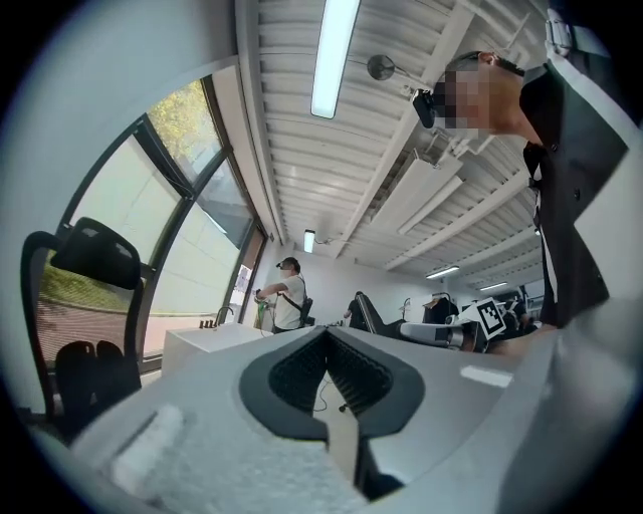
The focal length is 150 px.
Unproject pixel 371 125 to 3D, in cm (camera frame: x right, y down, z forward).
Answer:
(51.9, -136.6, 132.2)

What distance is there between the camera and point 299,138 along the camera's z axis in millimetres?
1594

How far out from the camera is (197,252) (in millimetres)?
1501

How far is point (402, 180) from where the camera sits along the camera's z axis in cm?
161.2

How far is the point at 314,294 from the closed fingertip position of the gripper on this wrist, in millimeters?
3992

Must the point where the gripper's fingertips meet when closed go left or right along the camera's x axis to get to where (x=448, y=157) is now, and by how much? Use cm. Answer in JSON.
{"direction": "right", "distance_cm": 129.7}

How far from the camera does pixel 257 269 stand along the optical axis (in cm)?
337.5

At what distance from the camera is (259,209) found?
104.78 inches

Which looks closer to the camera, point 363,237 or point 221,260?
point 221,260

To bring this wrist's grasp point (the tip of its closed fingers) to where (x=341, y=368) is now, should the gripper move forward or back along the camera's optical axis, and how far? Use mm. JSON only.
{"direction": "back", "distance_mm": 23}

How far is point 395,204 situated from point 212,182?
7.871 ft

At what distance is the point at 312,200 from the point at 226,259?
1.79m

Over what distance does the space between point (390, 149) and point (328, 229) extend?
2.25 meters

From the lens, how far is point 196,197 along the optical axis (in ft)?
4.00

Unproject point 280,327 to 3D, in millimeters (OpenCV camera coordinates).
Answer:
(-459, 823, 1515)

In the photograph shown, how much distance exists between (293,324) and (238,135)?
2.22 meters

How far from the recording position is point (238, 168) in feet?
5.87

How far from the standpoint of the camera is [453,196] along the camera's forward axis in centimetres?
178.7

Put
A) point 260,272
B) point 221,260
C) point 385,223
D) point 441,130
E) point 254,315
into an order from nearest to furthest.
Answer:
point 441,130, point 221,260, point 385,223, point 254,315, point 260,272

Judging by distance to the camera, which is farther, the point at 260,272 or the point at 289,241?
the point at 289,241

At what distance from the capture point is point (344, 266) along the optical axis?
14.190 feet

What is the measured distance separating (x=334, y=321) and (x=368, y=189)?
320.5 centimetres

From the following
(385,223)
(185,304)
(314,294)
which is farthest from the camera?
(314,294)

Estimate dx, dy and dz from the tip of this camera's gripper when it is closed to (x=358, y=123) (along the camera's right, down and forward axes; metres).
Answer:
(0.370, -1.441, 1.223)

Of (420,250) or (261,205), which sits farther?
(420,250)

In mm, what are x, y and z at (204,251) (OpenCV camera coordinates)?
(-1493, -7, 1629)

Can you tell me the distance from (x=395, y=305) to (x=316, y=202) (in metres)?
3.53
